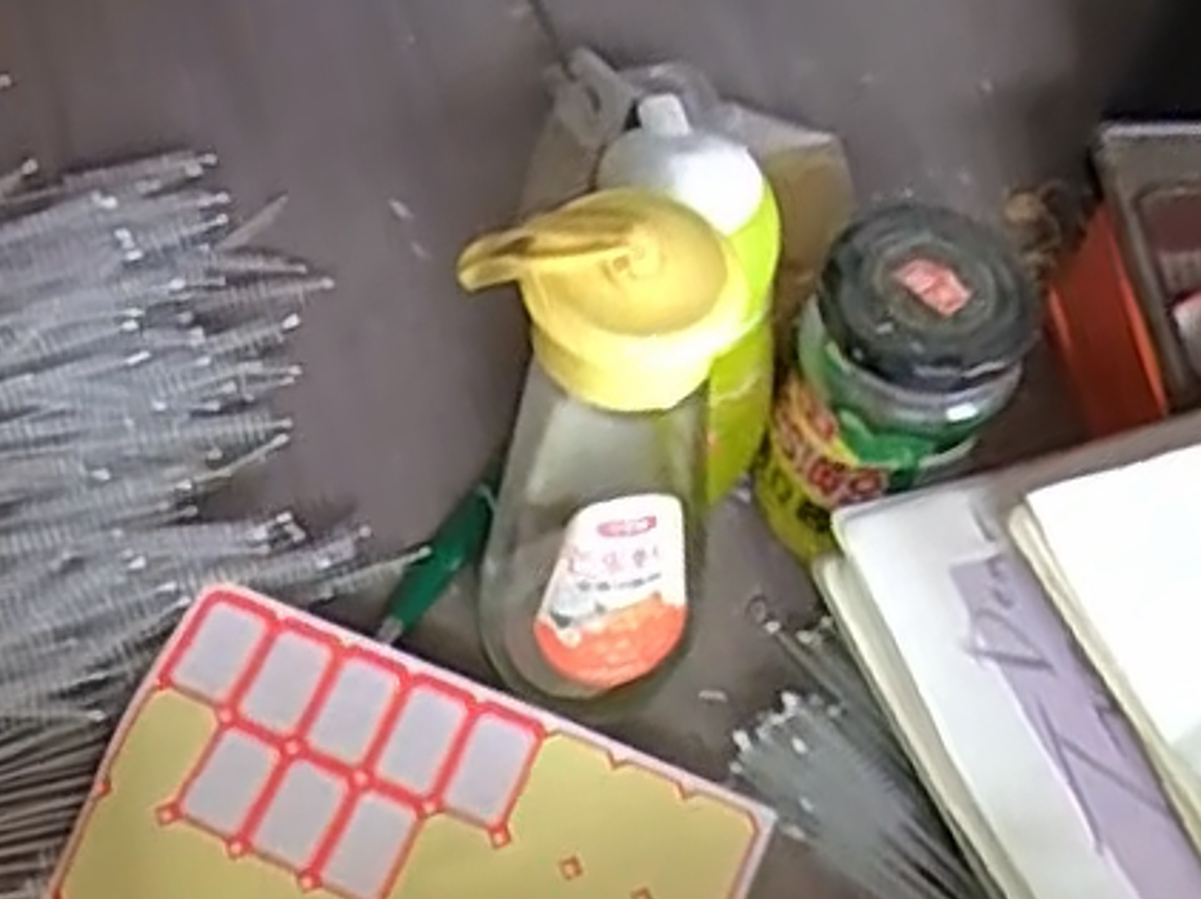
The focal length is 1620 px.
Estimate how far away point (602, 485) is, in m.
0.434
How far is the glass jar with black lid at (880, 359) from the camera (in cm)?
52.9
